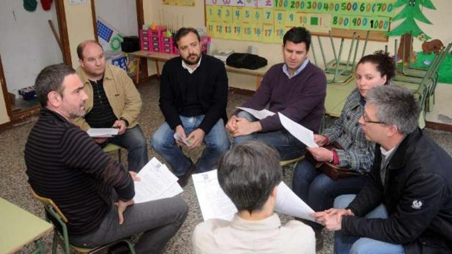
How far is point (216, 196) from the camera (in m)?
1.755
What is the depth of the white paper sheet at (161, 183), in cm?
208.2
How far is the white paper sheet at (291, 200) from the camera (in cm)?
157.1
